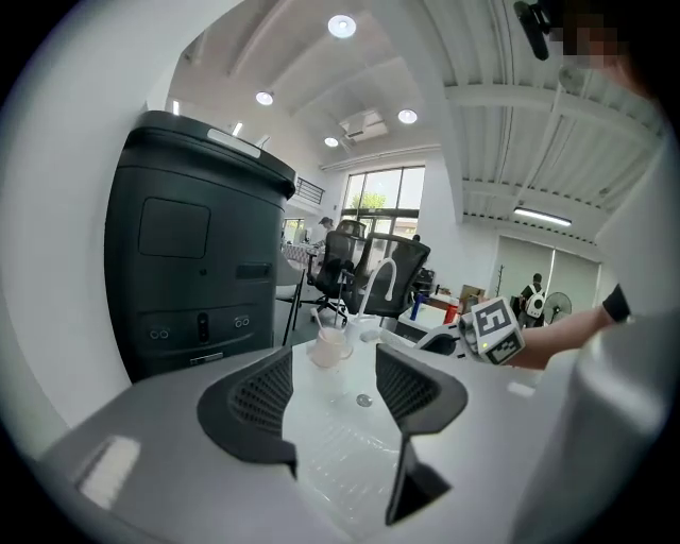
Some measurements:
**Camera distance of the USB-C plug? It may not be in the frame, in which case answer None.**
None

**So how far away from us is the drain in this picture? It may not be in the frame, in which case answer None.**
0.35 m

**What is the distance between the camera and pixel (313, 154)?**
5.83 m

